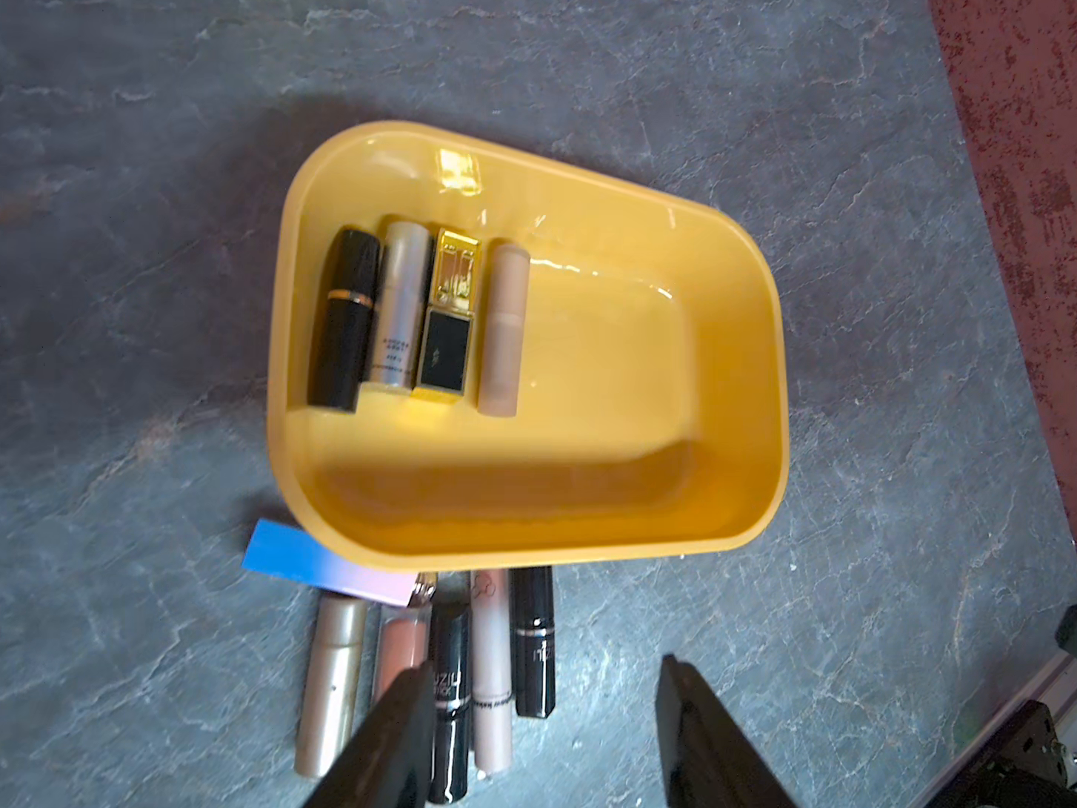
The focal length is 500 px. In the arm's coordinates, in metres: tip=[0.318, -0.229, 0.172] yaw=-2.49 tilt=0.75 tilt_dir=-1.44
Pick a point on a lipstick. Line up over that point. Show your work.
Lipstick: at (450, 609)
Where the gripper would land: (412, 580)
Error right in the image: about 0.019 m
Error up in the image: about -0.015 m
Image right, in the arm's axes = (cos(yaw), sin(yaw)) = (cos(-2.49), sin(-2.49)) = (-0.795, -0.606)
Image up, in the arm's axes = (-sin(yaw), cos(yaw)) = (0.606, -0.795)
Move = error right * image right + error up * image up = 0.019 * (-0.795, -0.606) + (-0.015) * (0.606, -0.795) = (-0.024, 0.000) m
Goal = tip + move = (0.318, -0.229) + (-0.024, 0.000) = (0.294, -0.229) m
Length of the move = sqrt((-0.024)^2 + 0.000^2) = 0.024 m
Lined up to begin with (within 0.02 m)? 0.024 >= 0.02, so no
